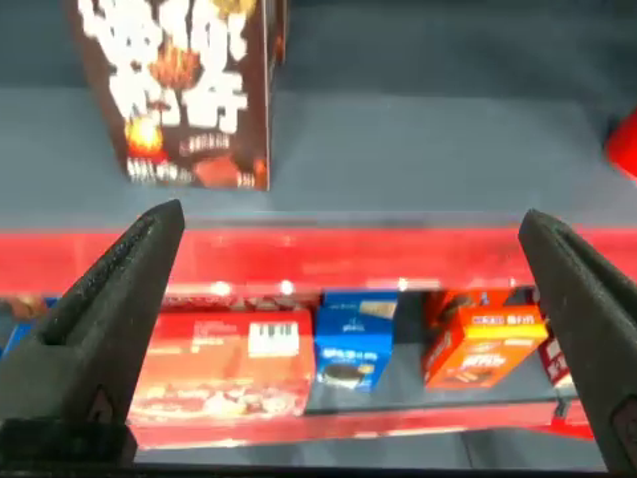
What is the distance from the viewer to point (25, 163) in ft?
0.920

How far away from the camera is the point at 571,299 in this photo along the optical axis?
100 mm

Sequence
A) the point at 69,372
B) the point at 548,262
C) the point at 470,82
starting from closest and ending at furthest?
the point at 69,372, the point at 548,262, the point at 470,82

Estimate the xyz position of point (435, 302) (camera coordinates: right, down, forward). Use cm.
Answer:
(17.5, 9.5, 66.5)

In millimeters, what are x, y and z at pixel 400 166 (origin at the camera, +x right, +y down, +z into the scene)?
(55, -49, 302)

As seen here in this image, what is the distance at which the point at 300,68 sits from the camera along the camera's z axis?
1.213 feet

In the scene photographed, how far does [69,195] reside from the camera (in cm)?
26.4

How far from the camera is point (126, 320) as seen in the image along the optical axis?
0.090 meters

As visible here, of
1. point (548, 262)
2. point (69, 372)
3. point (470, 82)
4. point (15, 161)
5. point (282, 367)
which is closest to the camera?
point (69, 372)

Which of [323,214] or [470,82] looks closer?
[323,214]

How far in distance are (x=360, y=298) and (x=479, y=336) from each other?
0.148 m

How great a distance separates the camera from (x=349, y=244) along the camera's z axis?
265mm

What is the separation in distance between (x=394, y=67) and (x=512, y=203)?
0.167 m

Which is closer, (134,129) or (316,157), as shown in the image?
(134,129)

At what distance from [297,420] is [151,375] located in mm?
222

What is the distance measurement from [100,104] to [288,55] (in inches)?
7.88

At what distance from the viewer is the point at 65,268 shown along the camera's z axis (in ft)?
0.848

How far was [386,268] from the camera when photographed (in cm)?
27.6

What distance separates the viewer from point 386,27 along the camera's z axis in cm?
42.3

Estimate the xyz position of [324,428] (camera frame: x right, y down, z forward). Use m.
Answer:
(0.008, 0.265, 0.618)

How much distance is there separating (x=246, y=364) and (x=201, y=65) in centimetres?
35.8

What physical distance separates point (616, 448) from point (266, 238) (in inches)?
7.77

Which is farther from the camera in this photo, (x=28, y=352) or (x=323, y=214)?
(x=323, y=214)
